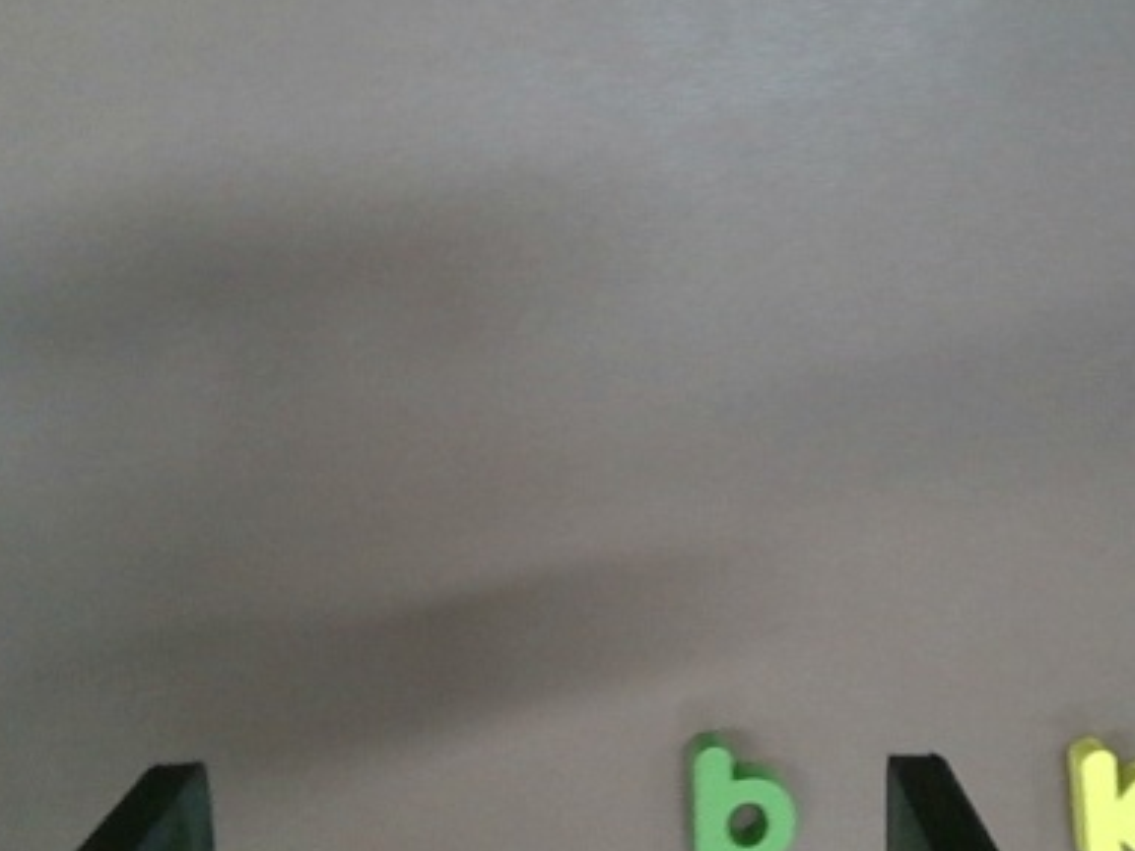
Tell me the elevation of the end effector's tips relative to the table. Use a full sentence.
The fingertips are 0.104 meters off the table.
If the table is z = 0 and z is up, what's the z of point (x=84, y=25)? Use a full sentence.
Relative to the table, the height of point (x=84, y=25) is 0.000 meters.
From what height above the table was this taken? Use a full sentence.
The camera is 0.257 meters above the table.
